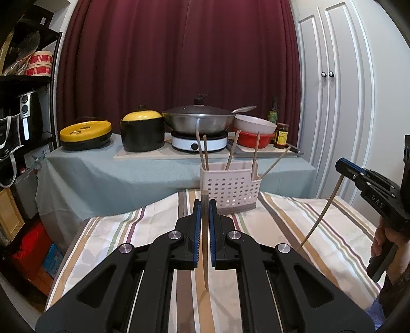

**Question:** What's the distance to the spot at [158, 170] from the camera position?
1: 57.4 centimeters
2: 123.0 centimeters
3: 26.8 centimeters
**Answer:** 1

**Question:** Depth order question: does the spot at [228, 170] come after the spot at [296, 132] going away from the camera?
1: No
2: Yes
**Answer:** 1

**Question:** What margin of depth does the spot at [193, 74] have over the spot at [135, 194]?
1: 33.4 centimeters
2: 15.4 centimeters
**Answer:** 1

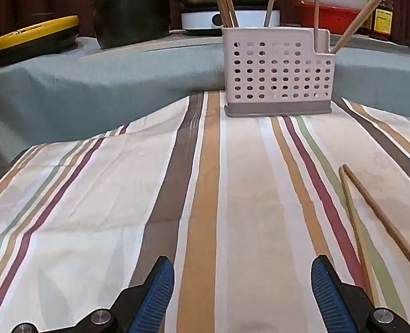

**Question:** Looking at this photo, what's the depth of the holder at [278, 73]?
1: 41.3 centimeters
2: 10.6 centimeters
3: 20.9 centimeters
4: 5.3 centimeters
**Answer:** 1

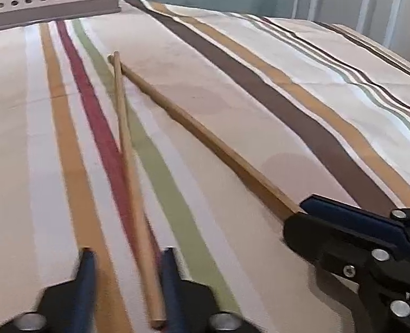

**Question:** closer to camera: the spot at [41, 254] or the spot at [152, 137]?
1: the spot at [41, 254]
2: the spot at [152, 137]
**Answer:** 1

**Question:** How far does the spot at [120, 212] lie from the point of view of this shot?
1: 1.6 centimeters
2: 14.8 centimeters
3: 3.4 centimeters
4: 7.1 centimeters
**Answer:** 2

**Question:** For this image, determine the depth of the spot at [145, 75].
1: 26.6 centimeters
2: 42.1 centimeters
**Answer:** 1

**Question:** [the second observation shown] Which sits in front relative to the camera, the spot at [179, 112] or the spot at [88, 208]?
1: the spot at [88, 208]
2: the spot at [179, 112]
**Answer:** 1

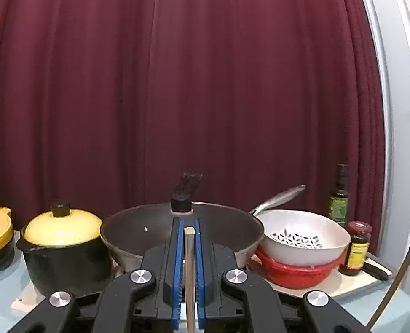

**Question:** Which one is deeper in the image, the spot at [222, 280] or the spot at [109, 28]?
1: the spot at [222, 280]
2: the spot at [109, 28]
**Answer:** 2

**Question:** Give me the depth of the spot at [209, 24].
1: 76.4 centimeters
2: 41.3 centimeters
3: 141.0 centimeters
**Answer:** 1

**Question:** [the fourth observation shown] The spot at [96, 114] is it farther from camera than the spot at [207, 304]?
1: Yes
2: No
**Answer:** 1

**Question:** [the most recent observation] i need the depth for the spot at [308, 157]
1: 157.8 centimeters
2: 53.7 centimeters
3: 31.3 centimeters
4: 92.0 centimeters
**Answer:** 4

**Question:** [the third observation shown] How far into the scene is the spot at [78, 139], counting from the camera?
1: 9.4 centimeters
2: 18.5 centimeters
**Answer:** 2

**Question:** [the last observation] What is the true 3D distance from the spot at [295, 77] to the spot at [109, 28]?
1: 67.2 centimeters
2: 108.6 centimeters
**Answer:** 1

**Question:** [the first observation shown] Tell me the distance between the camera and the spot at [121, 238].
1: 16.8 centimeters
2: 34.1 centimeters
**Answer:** 2

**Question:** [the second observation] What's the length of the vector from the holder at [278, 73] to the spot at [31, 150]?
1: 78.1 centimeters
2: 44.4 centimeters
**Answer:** 2

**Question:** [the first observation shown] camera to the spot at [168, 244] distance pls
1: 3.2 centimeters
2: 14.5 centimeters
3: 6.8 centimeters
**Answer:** 3

